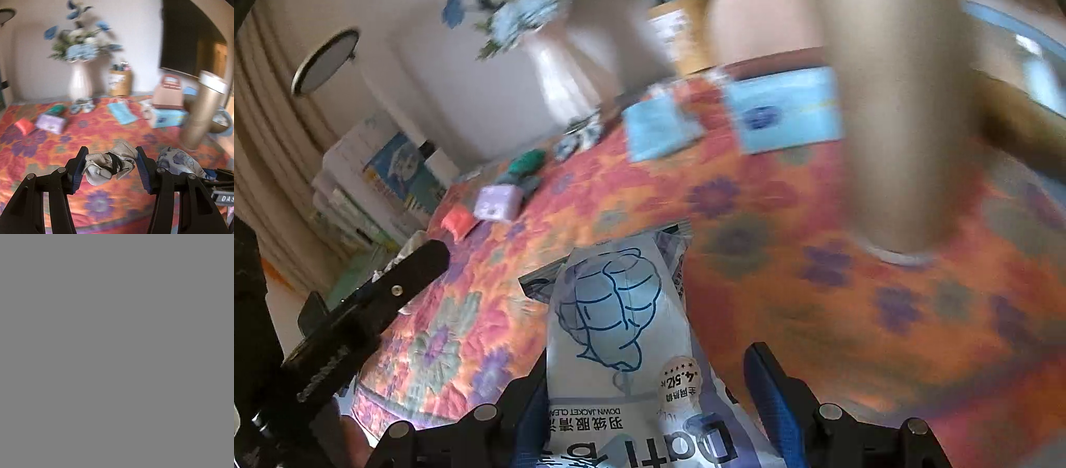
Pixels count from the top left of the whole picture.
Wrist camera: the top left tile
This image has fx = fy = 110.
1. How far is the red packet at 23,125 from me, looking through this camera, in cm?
22.7 centimetres from the camera.
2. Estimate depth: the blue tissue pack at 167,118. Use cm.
The camera is 30.0 centimetres from the blue tissue pack at 167,118.
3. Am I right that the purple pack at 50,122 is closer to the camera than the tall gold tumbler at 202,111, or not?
No.
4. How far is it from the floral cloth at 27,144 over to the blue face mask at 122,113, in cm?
About 28.2 centimetres, straight-line.
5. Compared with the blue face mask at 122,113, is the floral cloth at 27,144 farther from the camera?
No.
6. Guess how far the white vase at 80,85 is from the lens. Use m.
I'd estimate 0.355 metres.
